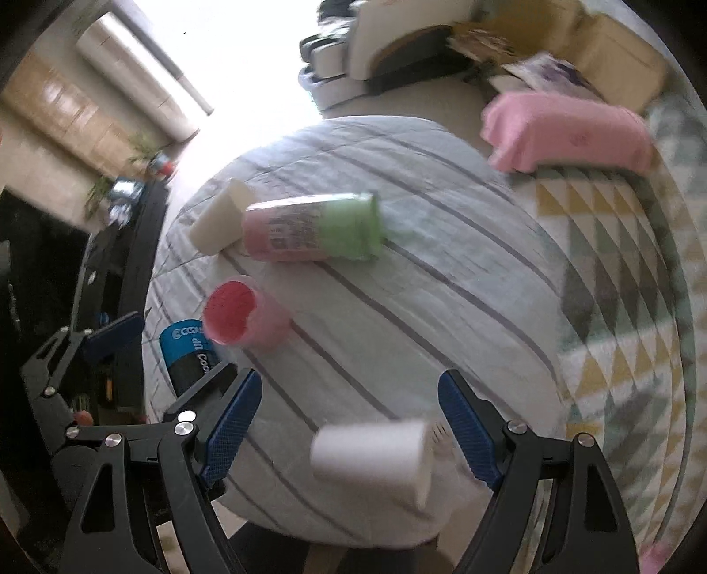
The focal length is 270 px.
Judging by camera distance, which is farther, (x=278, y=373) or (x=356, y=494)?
(x=278, y=373)

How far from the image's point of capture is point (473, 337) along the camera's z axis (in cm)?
22.2

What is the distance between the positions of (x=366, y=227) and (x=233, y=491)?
0.323 meters

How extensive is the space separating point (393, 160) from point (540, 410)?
12.43 inches

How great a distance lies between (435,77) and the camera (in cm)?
123.5

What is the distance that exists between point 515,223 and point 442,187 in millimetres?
89

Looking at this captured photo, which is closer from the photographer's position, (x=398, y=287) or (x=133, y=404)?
(x=398, y=287)

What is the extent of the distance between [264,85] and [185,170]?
1022 millimetres

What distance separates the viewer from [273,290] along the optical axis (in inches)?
11.55

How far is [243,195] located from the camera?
0.950ft

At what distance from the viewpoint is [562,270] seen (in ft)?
1.649

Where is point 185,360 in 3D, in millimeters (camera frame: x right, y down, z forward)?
(-166, 60, 238)

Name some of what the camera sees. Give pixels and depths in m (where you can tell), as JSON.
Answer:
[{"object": "pink cushion", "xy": [570, 133]}, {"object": "white cup", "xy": [374, 455], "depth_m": 0.166}]

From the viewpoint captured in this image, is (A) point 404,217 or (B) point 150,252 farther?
(B) point 150,252

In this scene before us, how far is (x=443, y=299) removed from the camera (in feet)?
0.784

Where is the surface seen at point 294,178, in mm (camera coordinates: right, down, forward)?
(-71, -164, 330)

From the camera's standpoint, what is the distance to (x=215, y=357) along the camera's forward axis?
0.884ft

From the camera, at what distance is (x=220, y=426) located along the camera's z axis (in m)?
0.074
